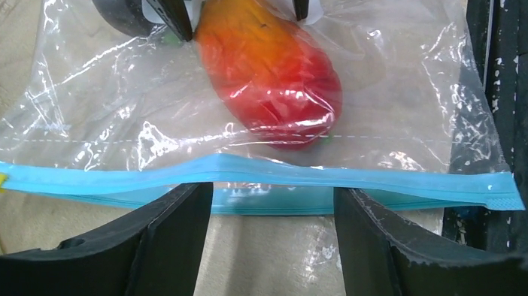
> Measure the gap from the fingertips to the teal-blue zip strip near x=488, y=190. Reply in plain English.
Measured at the fingertips, my distance to the teal-blue zip strip near x=488, y=190 is 3.6 inches.
